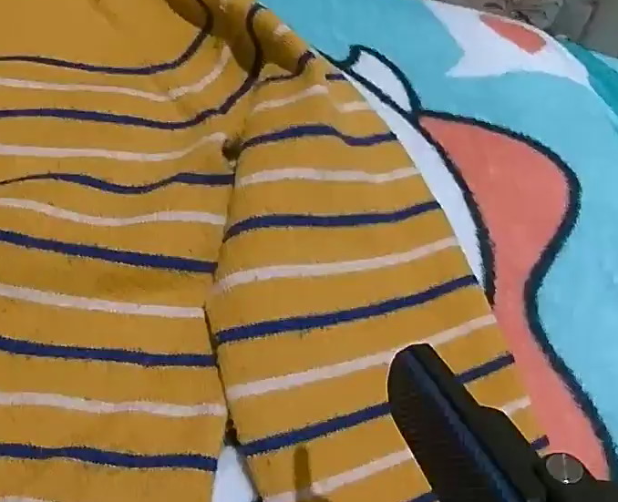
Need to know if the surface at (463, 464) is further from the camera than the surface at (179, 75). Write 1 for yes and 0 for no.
0
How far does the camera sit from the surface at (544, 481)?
around 8.0cm
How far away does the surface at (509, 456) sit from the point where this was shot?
around 8.4cm
